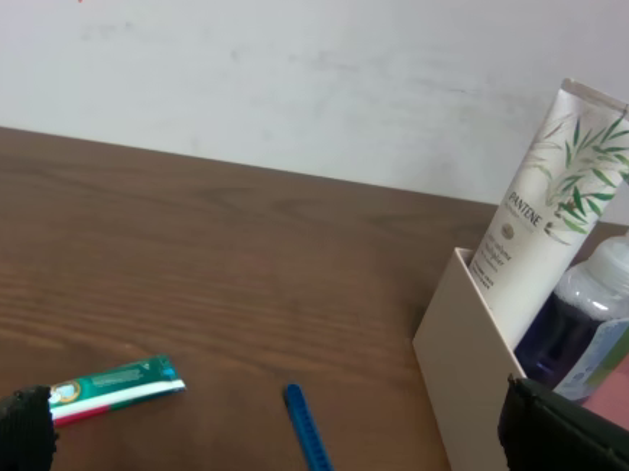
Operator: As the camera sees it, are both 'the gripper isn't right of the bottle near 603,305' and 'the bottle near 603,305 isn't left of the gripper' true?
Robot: yes
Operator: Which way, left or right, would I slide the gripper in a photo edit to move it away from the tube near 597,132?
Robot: left
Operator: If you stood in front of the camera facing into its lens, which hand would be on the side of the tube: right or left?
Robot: left
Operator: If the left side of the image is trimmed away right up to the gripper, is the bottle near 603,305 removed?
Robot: no
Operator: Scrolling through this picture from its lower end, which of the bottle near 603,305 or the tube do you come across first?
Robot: the bottle
